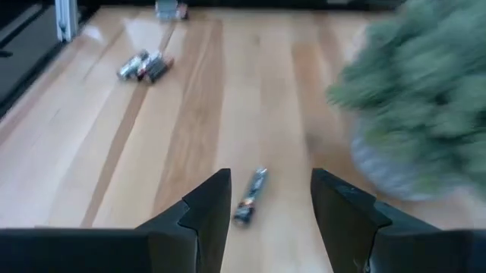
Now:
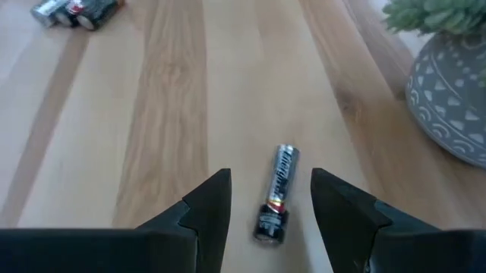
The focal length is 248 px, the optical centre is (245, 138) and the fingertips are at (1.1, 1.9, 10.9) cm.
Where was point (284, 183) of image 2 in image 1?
[255, 190]
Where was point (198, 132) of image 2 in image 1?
[210, 155]
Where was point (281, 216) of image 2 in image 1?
[250, 209]
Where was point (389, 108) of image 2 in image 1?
[341, 149]
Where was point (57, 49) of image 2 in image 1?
[128, 96]
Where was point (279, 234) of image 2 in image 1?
[246, 220]
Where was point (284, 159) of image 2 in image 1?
[258, 176]
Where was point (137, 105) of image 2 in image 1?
[174, 135]
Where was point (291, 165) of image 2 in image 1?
[263, 180]
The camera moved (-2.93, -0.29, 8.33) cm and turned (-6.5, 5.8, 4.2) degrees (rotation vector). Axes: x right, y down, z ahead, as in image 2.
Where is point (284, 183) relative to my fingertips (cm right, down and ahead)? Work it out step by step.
In image 1: (255, 190)
Lens distortion: small
With the camera's turn undone = (255, 190) rotated by (6.5, -5.8, -4.2) degrees = (233, 161)
Shift in x = 233 - 284 = -51 px
Pixels from centre = 233 - 245 = -12 px
Depth = (focal length * move right - pixels from centre * move ahead) / shift = (248 * (-2.93) - (-12) * 8.33) / (-51) = (-726.64 - (-99.96)) / (-51) = -626.68 / (-51) = 12.3 cm
Right of the camera = (x - centre x) * depth / focal length = (284 - 245) * 12.3 / 248 = 1.9 cm
Down from the camera = (y - centre y) * depth / focal length = (183 - 138) * 12.3 / 248 = 2.2 cm
From the fingertips = (right, down, depth) - fingertips = (1.9, 2.2, 12.3) - (1.1, 1.9, 10.9) = (0.8, 0.3, 1.4) cm
Between the fingers? maybe
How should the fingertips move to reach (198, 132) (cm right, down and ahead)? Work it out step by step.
In image 1: (210, 155)
Lens distortion: small
With the camera's turn undone = (210, 155) rotated by (6.5, -5.8, -4.2) degrees = (184, 130)
Shift in x = 184 - 198 = -14 px
Pixels from centre = 184 - 245 = -61 px
Depth = (focal length * move right - pixels from centre * move ahead) / shift = (248 * (-2.93) - (-61) * 8.33) / (-14) = (-726.64 - (-508.13)) / (-14) = -218.51 / (-14) = 15.6 cm
Right of the camera = (x - centre x) * depth / focal length = (198 - 245) * 15.6 / 248 = -3.0 cm
Down from the camera = (y - centre y) * depth / focal length = (132 - 138) * 15.6 / 248 = -0.4 cm
From the fingertips = (right, down, depth) - fingertips = (-3.0, -0.4, 15.6) - (1.1, 1.9, 10.9) = (-4.1, -2.3, 4.7) cm
Between the fingers? no
